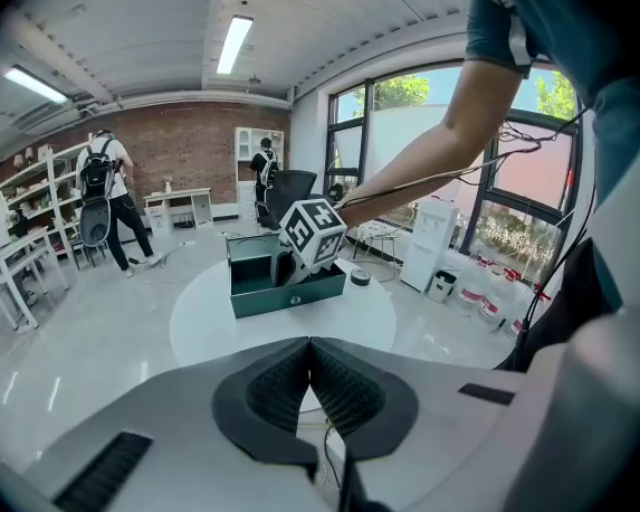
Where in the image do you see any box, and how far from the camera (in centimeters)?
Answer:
(286, 295), 33cm
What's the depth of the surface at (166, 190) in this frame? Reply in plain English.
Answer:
Measured from the camera, the surface at (166, 190) is 259cm away.
